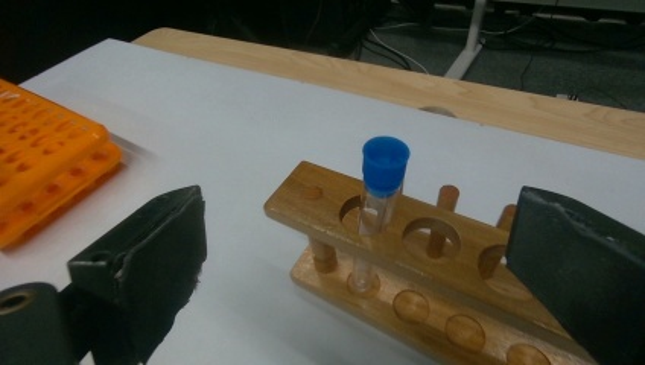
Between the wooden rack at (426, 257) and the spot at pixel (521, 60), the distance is 67 inches.
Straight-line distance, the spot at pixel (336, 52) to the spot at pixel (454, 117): 58 inches.
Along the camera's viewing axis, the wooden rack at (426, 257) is 5 inches out.
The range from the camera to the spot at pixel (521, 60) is 58 inches.
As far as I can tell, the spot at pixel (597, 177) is 10 inches from the camera.
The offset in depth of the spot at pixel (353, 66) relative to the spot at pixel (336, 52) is -48 inches.
